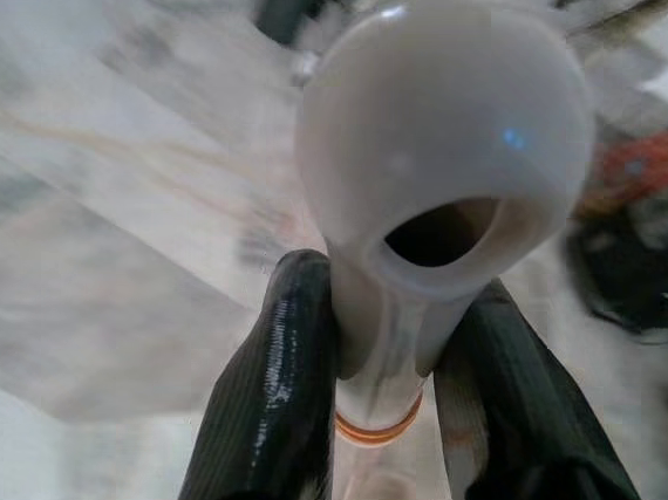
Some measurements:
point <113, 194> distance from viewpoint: 876 mm
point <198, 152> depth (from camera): 1009 mm
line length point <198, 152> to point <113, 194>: 206 mm
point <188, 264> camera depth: 874 mm
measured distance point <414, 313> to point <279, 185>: 1023 mm
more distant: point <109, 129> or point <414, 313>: point <109, 129>
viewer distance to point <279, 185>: 1069 mm
